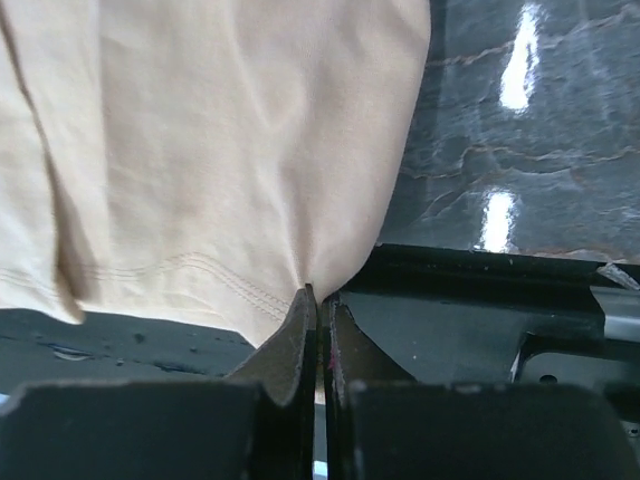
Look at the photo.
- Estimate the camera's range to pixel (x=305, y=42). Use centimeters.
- roughly 13.6 cm
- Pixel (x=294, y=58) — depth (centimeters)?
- roughly 13.9 cm
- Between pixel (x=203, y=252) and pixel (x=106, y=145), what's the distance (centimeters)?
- roughly 5.8 cm
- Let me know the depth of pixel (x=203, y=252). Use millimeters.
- roughly 184 mm
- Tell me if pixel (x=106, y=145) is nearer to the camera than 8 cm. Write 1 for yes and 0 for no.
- 0
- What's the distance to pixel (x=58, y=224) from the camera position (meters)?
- roughly 0.200 m
